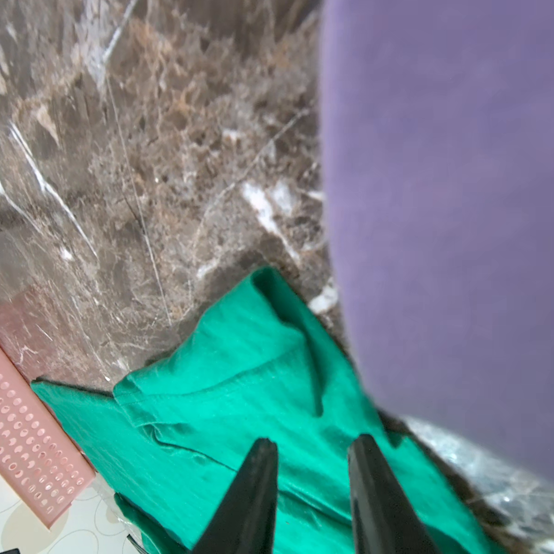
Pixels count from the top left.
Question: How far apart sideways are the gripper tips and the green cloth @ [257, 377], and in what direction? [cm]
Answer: Left: 2cm.

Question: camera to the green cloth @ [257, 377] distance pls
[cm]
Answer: ~12cm.

